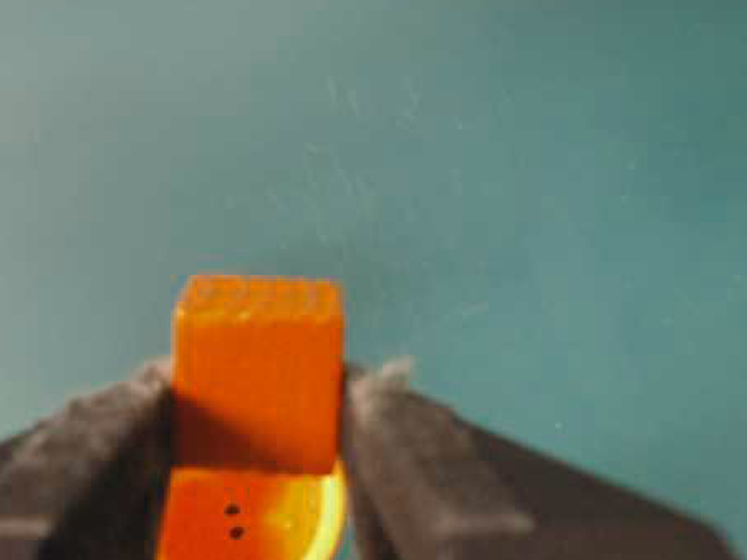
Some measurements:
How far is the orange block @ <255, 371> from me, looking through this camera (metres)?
The orange block @ <255, 371> sits about 0.137 m away.
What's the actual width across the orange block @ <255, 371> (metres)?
About 0.021 m.
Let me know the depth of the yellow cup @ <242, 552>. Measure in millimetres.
Maybe 255 mm.
